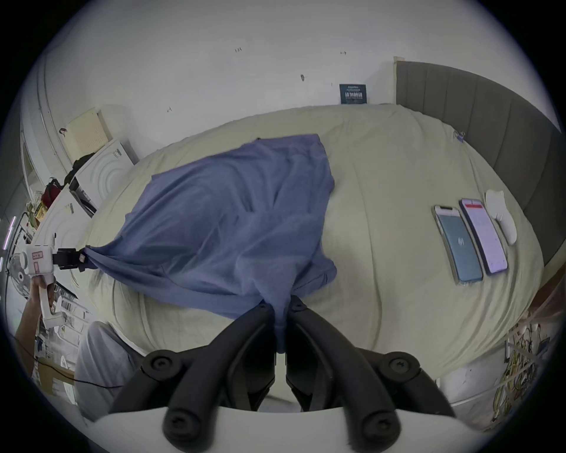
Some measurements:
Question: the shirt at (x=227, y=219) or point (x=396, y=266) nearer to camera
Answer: Point (x=396, y=266).

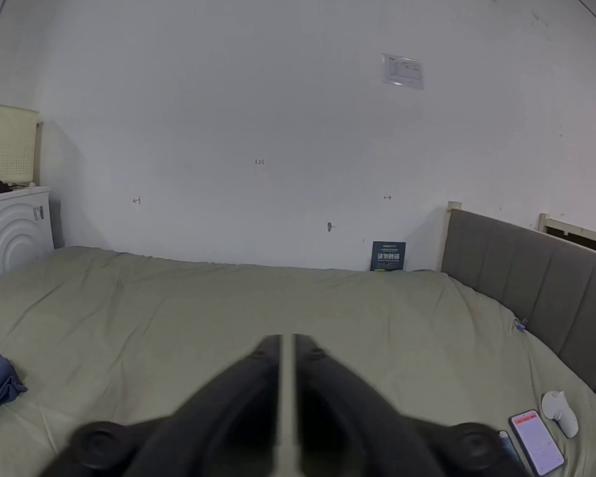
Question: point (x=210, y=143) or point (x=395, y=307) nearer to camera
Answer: Point (x=395, y=307).

